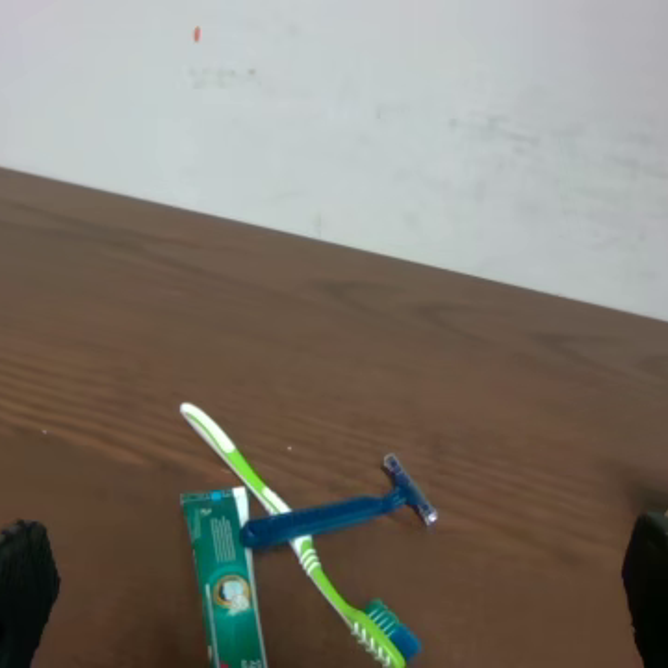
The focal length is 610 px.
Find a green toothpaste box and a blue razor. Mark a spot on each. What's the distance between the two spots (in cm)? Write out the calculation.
Green toothpaste box: pixel (216, 511), depth ≈ 29.1 cm
Blue razor: pixel (273, 529), depth ≈ 28.5 cm
Difference in the image plane ≈ 2.9 cm
Depth difference = 29.1 − 28.5 = 0.6 cm
Straight-line distance = √(difference in the image plane² + depth difference²) = √(2.9² + 0.6²) = 3.0 cm
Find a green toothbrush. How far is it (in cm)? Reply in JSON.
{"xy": [364, 622], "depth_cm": 25.9}
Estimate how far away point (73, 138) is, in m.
0.60
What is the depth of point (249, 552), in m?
0.27
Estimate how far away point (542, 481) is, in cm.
37.5
